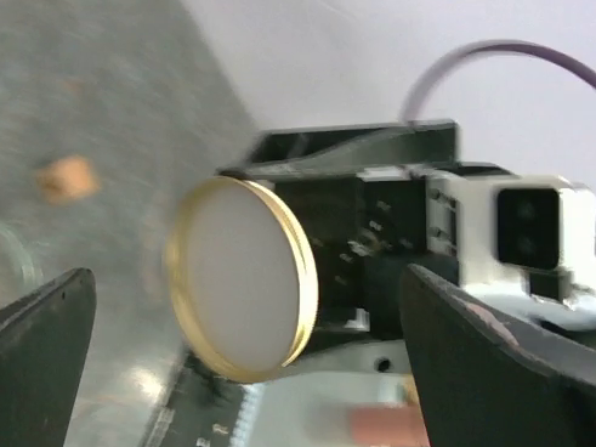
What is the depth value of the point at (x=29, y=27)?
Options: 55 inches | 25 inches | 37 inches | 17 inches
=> 17 inches
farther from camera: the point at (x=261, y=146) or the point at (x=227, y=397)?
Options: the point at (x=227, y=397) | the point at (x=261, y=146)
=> the point at (x=227, y=397)
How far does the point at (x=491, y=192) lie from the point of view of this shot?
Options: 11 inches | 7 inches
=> 11 inches
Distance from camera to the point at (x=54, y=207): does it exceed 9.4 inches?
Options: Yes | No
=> Yes
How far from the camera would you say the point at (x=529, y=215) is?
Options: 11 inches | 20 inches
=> 11 inches
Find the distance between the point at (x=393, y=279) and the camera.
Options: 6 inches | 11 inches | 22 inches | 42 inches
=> 11 inches
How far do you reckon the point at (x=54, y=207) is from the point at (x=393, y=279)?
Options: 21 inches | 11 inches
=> 11 inches
